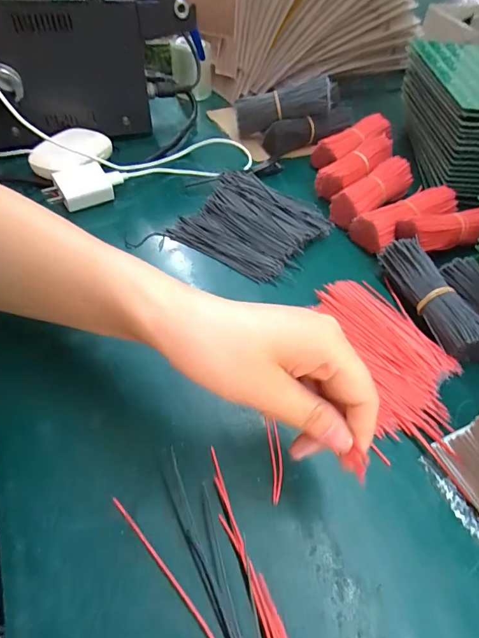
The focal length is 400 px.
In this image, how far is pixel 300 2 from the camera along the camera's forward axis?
1.913ft

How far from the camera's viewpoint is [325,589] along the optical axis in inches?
8.42

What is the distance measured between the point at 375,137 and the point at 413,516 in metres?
0.434

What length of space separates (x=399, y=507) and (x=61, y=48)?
0.519 meters

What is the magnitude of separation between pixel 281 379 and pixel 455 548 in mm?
160

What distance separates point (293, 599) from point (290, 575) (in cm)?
1.2

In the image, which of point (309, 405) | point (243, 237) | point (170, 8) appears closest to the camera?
point (309, 405)

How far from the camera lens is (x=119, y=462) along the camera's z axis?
0.262 m

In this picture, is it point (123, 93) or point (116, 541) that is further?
point (123, 93)

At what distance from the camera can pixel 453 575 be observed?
0.214m

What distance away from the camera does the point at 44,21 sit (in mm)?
410

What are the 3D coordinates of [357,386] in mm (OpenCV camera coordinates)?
(57, 33, 185)

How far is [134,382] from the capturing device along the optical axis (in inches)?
11.64

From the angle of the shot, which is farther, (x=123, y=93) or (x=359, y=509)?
(x=123, y=93)

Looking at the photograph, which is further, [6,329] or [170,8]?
[170,8]

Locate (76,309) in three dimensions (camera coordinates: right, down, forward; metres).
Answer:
(-0.095, -0.005, 0.245)

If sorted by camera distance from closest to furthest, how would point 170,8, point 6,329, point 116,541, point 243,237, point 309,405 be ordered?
point 309,405
point 116,541
point 6,329
point 243,237
point 170,8

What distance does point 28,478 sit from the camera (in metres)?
0.255

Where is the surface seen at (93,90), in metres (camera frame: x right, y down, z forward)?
(-0.159, -0.250, 0.469)

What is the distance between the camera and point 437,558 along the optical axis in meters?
0.221

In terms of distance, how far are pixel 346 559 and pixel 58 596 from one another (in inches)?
6.30

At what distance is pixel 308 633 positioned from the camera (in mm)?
200

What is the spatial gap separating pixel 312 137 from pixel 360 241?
0.188 metres
